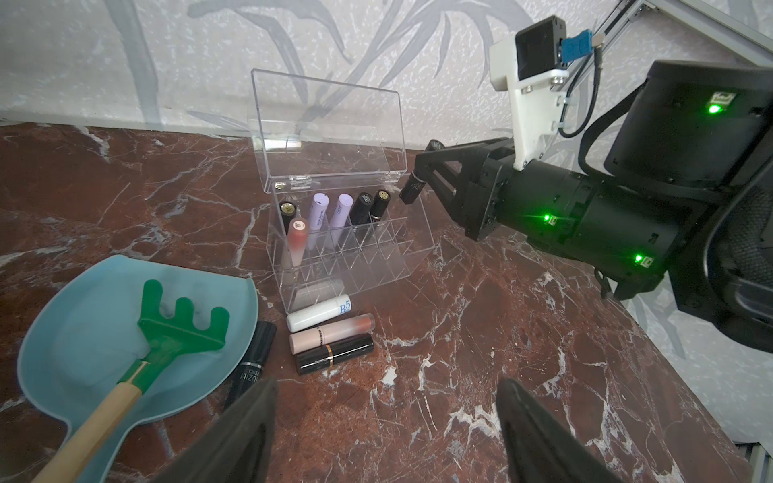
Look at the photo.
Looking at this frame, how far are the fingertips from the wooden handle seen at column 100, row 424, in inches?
8.0 in

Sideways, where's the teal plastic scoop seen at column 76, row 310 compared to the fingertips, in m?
left by 0.256 m

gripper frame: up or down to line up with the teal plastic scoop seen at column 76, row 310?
down

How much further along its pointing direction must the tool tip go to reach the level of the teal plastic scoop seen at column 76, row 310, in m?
0.113 m

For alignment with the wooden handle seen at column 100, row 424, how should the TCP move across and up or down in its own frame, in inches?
left by 7.0 in, down by 3.4 in

